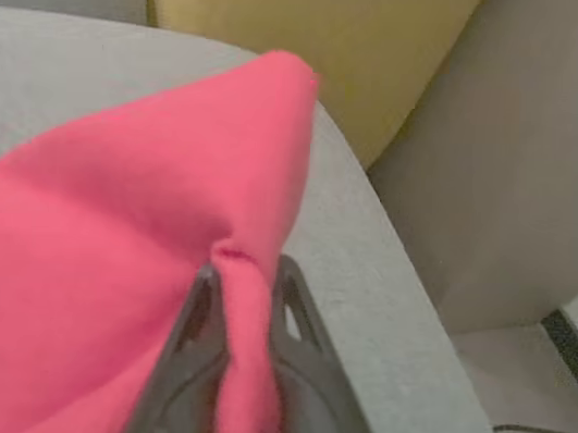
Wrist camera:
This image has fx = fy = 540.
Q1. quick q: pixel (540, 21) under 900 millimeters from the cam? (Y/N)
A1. Y

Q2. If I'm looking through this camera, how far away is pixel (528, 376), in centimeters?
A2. 81.0 centimeters

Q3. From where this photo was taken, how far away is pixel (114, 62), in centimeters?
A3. 35.3 centimeters

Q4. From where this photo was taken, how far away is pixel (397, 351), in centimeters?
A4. 27.2 centimeters

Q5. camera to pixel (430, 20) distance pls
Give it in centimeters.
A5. 57.3 centimeters

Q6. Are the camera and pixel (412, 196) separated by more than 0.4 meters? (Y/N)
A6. Y

